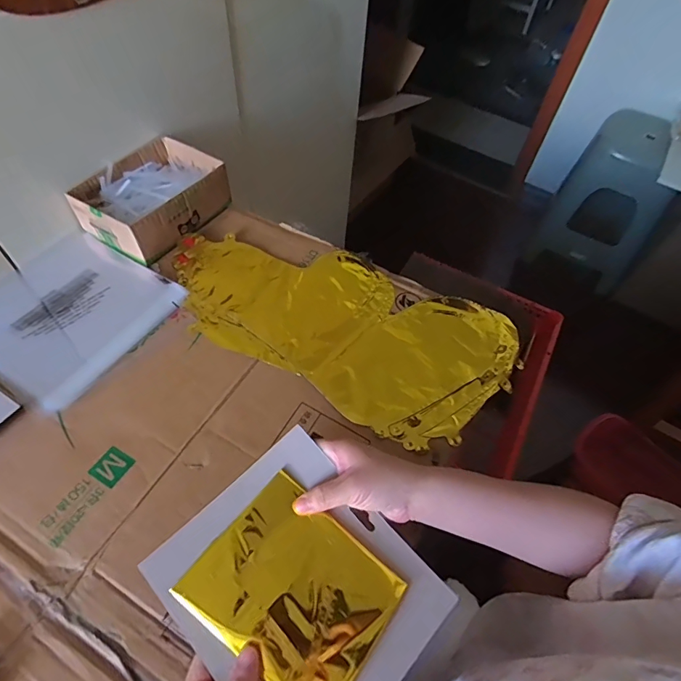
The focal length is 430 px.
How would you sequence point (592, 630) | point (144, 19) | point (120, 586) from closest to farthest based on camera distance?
point (592, 630) → point (120, 586) → point (144, 19)

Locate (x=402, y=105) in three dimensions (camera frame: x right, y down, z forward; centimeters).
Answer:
(20.7, -78.4, 143.5)

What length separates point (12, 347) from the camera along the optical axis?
1.663 ft

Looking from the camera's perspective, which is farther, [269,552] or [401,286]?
[401,286]

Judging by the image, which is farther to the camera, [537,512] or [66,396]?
[66,396]

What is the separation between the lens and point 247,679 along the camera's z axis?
0.951ft

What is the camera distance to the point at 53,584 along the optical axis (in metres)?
0.378

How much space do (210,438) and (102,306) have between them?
241mm

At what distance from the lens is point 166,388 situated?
0.494 metres

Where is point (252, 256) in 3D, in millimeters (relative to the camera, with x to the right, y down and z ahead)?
(-127, -121, 619)

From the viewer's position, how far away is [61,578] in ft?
1.247

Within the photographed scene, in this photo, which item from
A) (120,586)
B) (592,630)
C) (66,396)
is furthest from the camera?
(66,396)

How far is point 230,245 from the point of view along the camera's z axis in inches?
24.72

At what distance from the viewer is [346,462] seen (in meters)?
0.370

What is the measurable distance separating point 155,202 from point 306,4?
0.904 metres

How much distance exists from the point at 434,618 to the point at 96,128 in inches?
28.73

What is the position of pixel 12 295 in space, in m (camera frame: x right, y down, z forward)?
(-0.431, -0.060, 0.565)

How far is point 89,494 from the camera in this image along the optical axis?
0.423m

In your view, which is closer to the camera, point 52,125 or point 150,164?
point 52,125

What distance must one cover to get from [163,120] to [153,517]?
575mm

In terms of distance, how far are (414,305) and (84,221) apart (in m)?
0.476

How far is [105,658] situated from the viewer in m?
0.354

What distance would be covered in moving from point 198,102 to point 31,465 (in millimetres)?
580
